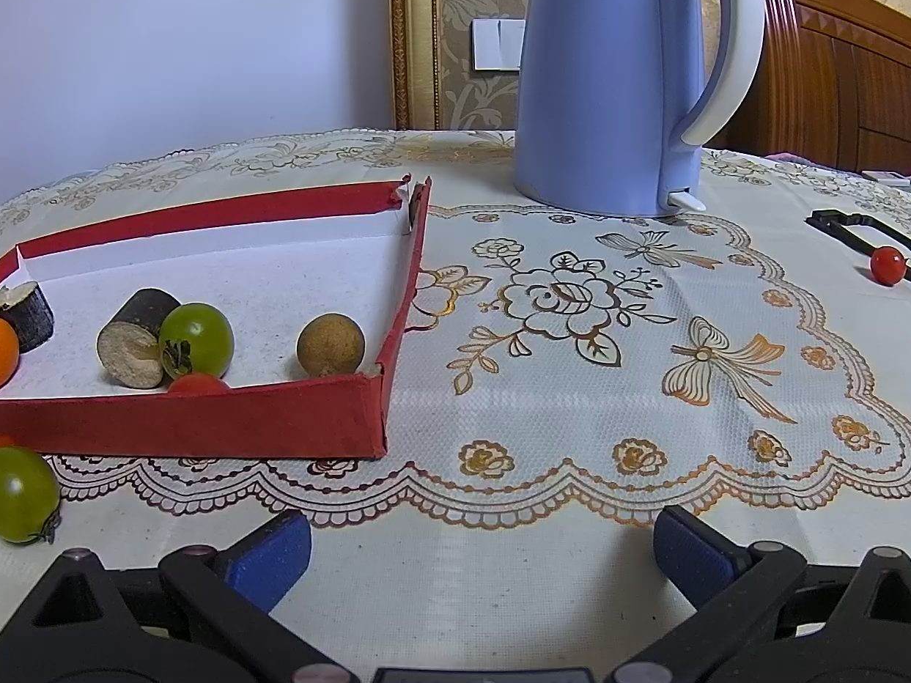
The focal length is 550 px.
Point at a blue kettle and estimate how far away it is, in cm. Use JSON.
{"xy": [626, 59], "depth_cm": 29.7}
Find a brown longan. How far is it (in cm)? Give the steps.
Position in the image: (330, 345)
Opposite edges: (297, 348), (365, 340)
Span in pixels = √((365 − 297)² + (348 − 340)²) = 68 px
Actual span ≈ 2.6 cm
Depth = focal length × actual span / span in pixels = 550 × 2.6 / 68 = 21.0 cm
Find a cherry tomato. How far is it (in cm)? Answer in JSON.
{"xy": [887, 264], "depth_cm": 28.7}
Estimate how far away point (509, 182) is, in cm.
41.7
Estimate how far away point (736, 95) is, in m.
0.27
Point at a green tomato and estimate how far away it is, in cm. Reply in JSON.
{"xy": [17, 495], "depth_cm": 12.8}
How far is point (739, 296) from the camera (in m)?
0.27
